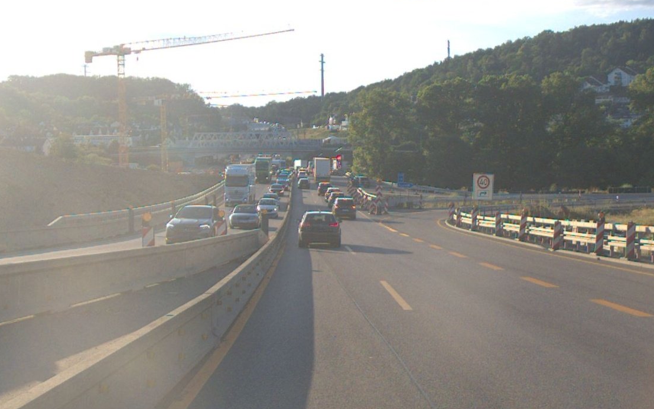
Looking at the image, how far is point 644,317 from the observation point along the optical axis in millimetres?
14471

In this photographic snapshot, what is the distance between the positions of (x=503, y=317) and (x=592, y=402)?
6615 mm

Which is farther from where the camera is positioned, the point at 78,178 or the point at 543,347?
the point at 78,178

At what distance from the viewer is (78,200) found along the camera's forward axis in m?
68.7

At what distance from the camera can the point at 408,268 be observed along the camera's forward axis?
26666mm

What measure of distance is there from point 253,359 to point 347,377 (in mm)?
1536

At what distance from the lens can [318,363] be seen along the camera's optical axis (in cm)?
1018

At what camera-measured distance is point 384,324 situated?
13.8 meters

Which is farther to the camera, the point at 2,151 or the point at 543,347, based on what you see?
the point at 2,151

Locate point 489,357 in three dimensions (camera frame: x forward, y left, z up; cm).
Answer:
(1051, -180, -161)

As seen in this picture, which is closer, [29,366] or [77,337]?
[29,366]

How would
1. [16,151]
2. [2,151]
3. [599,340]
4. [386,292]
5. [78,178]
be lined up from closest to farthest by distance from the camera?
[599,340] → [386,292] → [2,151] → [16,151] → [78,178]

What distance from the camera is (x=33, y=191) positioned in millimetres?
60075

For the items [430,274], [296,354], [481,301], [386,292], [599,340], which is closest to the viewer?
[296,354]

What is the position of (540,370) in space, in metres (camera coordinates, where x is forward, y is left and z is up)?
(9.61, -2.17, -1.61)

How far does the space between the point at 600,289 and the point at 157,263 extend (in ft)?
31.0

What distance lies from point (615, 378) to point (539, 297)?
8891 millimetres

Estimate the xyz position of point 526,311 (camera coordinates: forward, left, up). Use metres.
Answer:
(15.44, -3.25, -1.66)

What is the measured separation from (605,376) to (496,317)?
5196mm

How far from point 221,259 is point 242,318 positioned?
1332cm

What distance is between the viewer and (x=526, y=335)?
488 inches

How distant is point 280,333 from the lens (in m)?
12.7

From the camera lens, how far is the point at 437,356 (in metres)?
10.7
